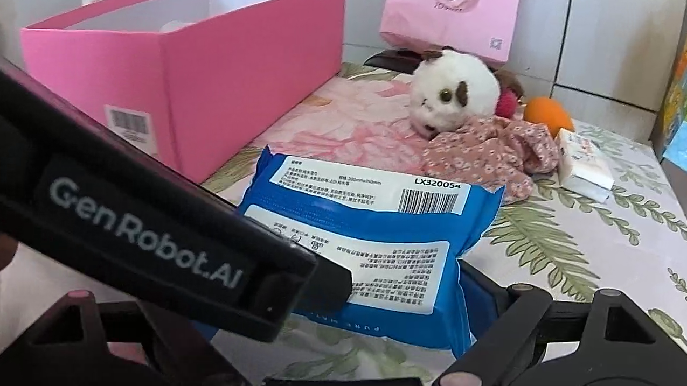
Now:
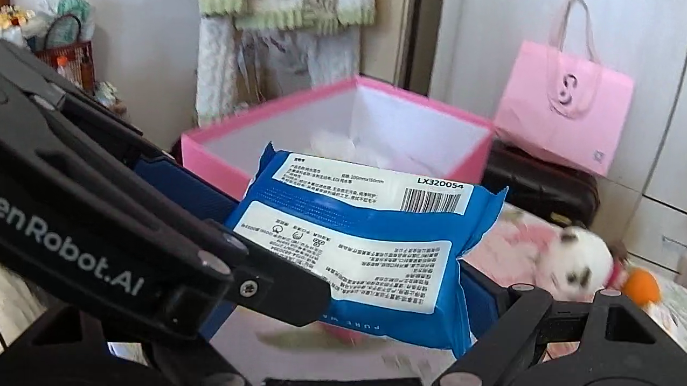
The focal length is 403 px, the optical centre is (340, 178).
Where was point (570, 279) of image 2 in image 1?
[444, 96]
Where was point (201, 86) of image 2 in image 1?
hidden
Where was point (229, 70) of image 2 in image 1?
hidden
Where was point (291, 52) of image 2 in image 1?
hidden
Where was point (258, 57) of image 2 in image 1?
hidden
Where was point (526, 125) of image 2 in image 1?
[414, 26]
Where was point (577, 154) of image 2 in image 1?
[473, 45]
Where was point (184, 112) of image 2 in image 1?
hidden
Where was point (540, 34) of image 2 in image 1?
out of view
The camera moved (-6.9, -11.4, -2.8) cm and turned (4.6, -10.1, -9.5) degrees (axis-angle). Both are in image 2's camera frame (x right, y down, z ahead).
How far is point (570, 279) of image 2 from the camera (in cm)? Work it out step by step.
Same point in image 1: (444, 96)
Lens distortion: too large to triangulate
Depth by eye: about 31.8 cm
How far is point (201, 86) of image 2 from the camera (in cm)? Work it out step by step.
Same point in image 1: hidden, so can't triangulate
Depth by eye: about 107.5 cm
